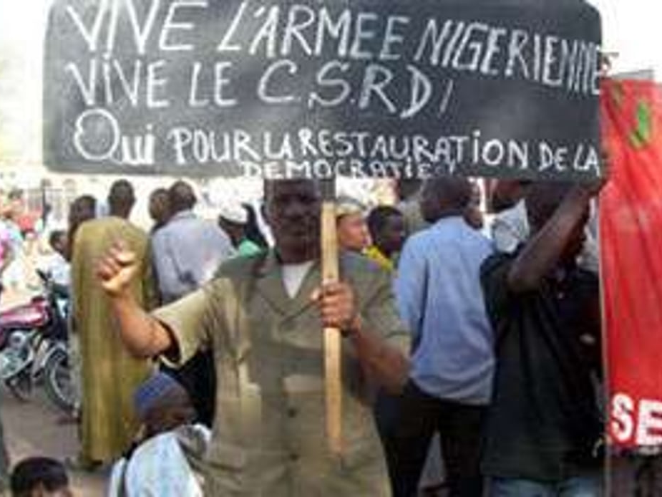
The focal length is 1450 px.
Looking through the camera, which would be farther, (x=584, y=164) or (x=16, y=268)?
(x=16, y=268)

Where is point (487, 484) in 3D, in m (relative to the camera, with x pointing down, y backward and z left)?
(0.76, -4.67, -0.51)

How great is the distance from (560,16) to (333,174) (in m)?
0.78

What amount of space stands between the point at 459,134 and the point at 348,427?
0.79 meters

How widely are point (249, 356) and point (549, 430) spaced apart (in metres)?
1.08

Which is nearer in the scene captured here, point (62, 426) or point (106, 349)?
point (106, 349)

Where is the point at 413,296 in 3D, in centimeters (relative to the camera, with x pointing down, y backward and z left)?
(21, -632, -36)

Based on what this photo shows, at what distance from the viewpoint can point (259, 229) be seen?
29.9ft

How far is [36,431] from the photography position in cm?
1036

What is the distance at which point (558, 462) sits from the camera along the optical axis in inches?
170

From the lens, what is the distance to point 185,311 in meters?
3.80

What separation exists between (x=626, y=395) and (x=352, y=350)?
1.50 m

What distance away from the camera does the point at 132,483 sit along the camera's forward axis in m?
4.65

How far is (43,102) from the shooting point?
3.40 metres

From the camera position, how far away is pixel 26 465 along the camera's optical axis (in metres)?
5.10

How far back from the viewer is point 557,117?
3779 mm

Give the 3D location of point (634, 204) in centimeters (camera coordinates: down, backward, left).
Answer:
(-15, -490, -103)

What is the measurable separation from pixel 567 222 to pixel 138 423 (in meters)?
2.75

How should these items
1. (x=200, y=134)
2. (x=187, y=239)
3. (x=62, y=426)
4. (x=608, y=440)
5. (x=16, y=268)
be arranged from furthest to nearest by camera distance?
1. (x=16, y=268)
2. (x=62, y=426)
3. (x=187, y=239)
4. (x=608, y=440)
5. (x=200, y=134)

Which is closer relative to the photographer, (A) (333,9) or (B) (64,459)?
(A) (333,9)

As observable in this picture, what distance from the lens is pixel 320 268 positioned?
3.67m

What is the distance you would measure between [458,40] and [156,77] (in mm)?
765

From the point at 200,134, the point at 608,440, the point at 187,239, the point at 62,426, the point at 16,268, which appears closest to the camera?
the point at 200,134
